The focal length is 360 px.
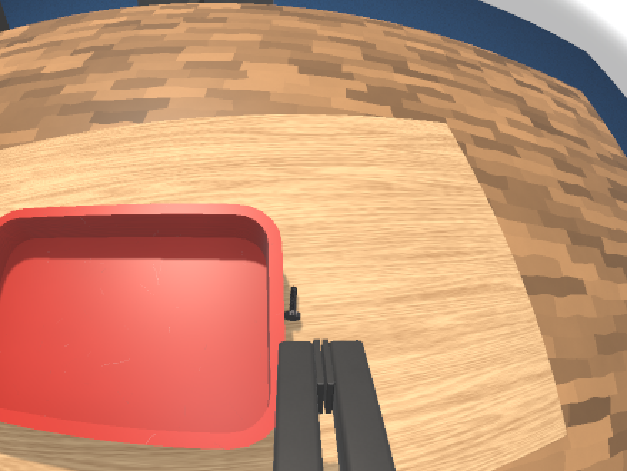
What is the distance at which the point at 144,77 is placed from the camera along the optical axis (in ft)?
1.02

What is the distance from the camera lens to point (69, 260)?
19.5 centimetres

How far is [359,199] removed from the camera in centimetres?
26.1

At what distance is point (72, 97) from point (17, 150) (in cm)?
7.9

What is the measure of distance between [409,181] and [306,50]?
0.682 feet

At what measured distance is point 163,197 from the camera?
236mm

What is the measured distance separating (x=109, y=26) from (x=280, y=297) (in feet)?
1.49

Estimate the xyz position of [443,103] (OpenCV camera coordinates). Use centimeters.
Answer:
(14.1, -14.5, 35.9)

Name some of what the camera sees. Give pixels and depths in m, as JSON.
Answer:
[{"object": "bolt", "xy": [293, 303], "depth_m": 0.202}, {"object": "tray", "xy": [124, 324], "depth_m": 0.181}]

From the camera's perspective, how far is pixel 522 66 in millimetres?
494

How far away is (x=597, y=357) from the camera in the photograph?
222 millimetres

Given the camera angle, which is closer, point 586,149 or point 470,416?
point 470,416

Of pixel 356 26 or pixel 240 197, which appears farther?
pixel 356 26

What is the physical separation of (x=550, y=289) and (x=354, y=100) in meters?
0.24

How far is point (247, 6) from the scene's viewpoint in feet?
1.42

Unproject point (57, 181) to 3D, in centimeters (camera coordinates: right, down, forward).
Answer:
(-19.7, -4.7, 23.1)

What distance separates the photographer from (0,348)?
15.5cm

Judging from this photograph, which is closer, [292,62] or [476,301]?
[476,301]
